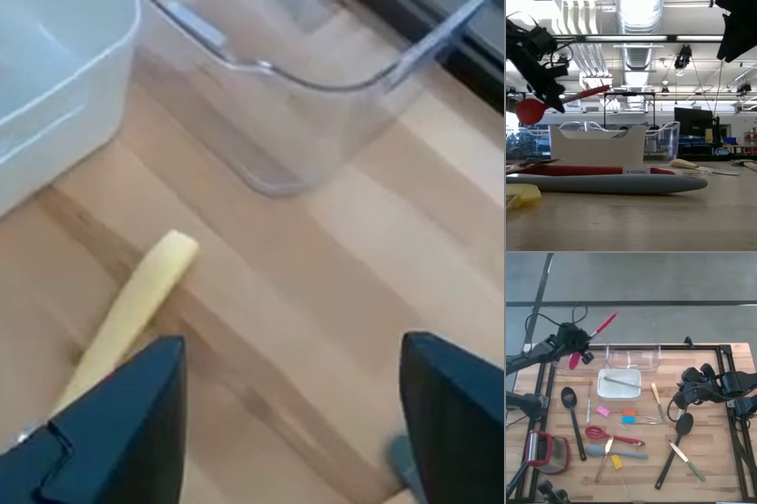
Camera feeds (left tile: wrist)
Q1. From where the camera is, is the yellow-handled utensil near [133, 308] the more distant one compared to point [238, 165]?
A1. Nope.

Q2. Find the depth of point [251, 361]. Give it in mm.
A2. ~331 millimetres.

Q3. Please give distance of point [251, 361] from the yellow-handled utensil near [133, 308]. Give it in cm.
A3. ~6.1 centimetres.

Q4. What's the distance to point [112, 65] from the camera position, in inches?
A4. ~12.1 inches.

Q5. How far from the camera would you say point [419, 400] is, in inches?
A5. ~4.0 inches.

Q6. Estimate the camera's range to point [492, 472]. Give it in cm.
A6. ~7.9 centimetres.

